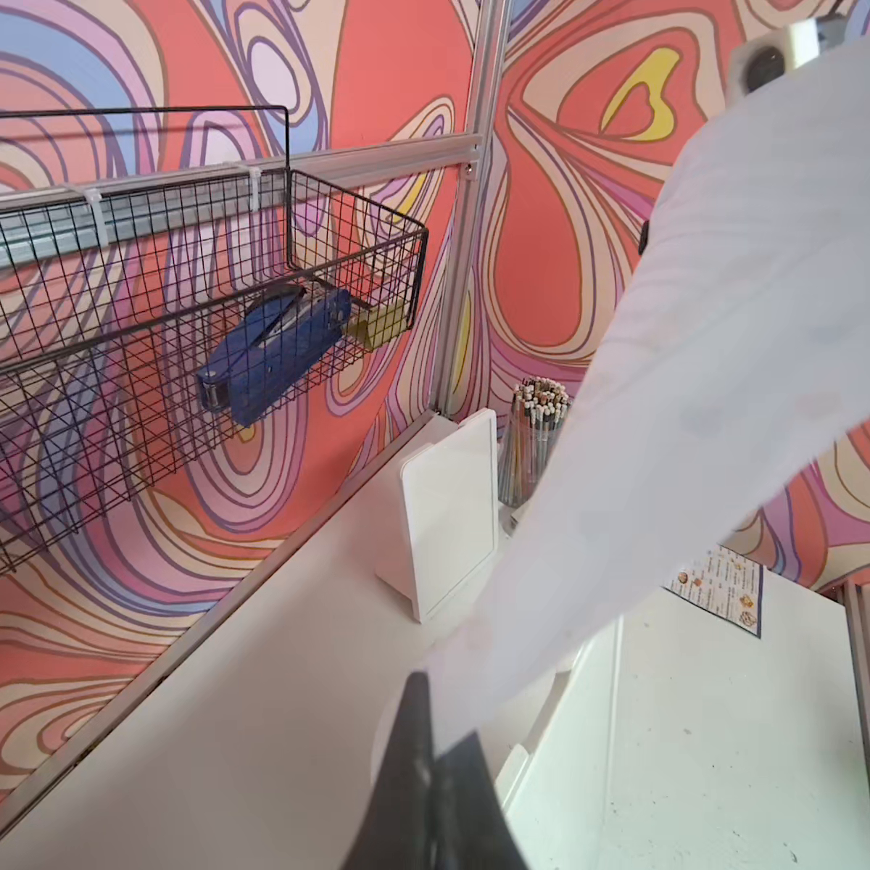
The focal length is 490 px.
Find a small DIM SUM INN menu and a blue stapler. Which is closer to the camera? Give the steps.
Small DIM SUM INN menu: at (721, 581), depth ≈ 72.2 cm
Blue stapler: at (286, 333), depth ≈ 33.4 cm
Comparison: 33.4 < 72.2
Closer: blue stapler
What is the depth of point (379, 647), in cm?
59.0
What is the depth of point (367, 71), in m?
0.537
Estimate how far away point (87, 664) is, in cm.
49.2
